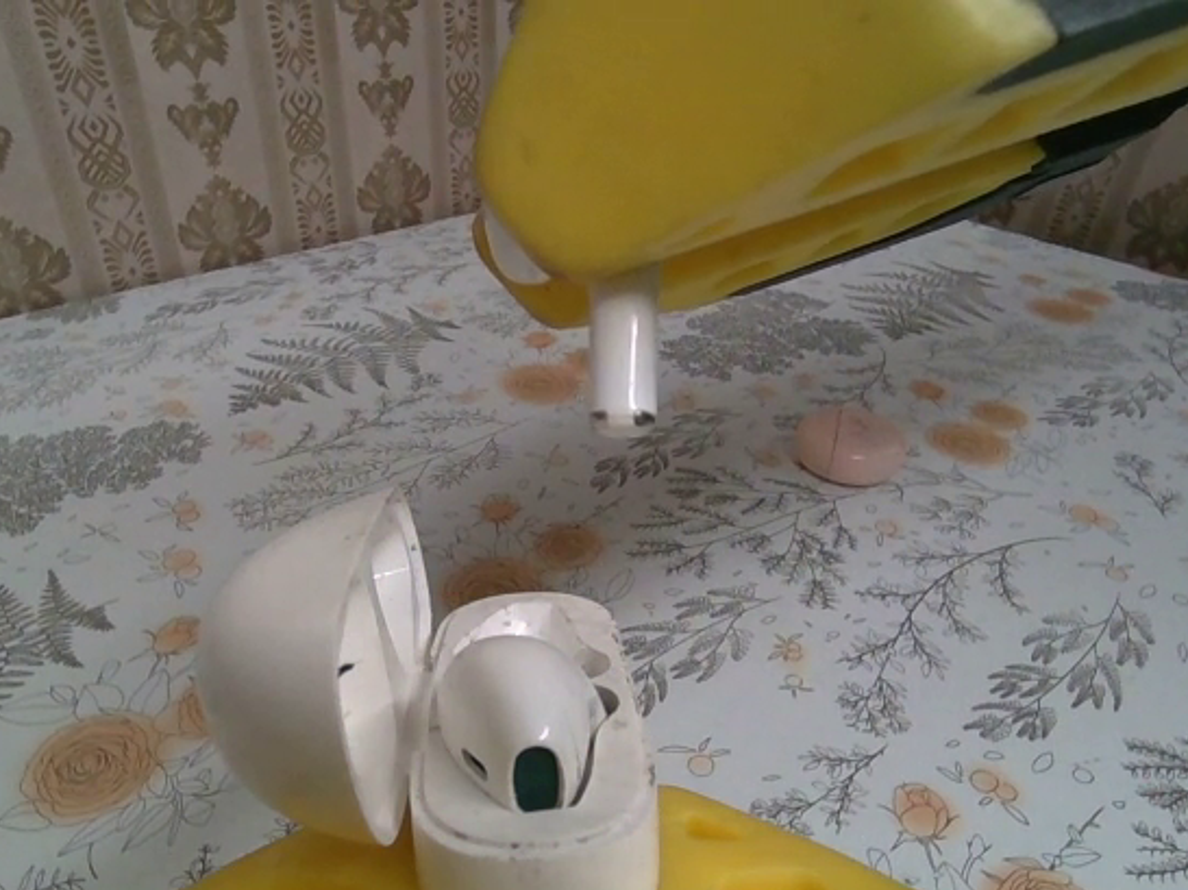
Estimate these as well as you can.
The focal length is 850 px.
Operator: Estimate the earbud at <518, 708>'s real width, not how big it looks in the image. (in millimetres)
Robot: 13 millimetres, roughly.
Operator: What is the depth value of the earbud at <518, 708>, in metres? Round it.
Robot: Maybe 0.06 metres.
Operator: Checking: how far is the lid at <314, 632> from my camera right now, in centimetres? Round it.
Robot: About 6 centimetres from the camera.
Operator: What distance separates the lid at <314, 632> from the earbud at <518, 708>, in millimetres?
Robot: Around 16 millimetres.
